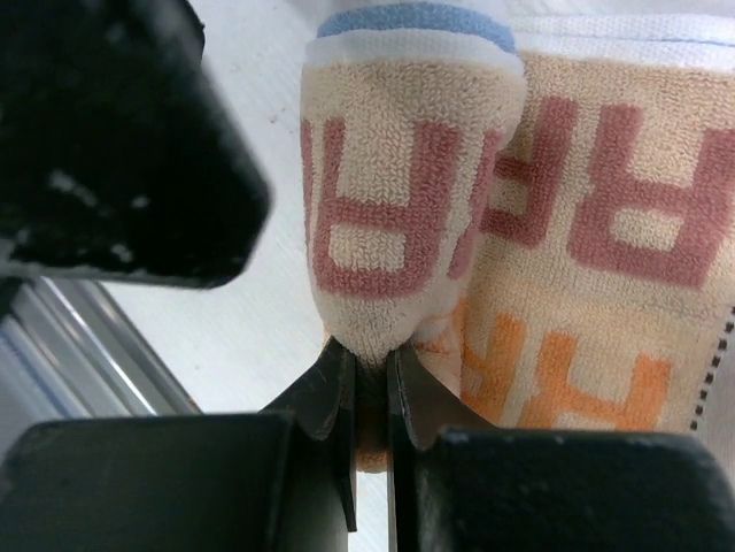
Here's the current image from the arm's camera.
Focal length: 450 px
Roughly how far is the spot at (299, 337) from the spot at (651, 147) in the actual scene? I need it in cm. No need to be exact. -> It's about 14 centimeters.
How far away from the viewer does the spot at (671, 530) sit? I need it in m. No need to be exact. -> I'd say 0.03 meters.
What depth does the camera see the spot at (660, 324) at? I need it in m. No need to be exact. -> About 0.12 meters from the camera.
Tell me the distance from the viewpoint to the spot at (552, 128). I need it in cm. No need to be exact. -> Depth: 12 centimeters.
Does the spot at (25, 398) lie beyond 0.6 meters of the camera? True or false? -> False
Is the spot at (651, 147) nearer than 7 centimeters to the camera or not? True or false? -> False
